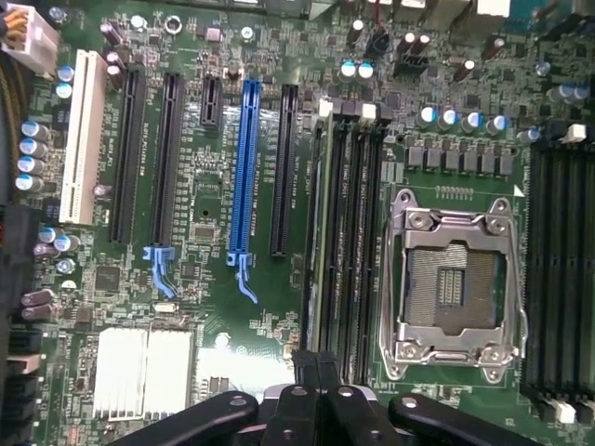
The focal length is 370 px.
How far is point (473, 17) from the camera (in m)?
0.185
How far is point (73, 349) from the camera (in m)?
0.187
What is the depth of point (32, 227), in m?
0.180
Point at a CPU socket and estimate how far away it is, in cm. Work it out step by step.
Location: (451, 307)
Edge pixels: (452, 365), (457, 210)
Size in pixels = sqrt((457 - 452)^2 + (365 - 210)^2) = 155 px
True size ≈ 8.4 cm
Depth = focal length * true size / size in pixels = 370 * 8.4 / 155 = 20.1 cm
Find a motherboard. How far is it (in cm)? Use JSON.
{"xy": [255, 181], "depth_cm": 19.7}
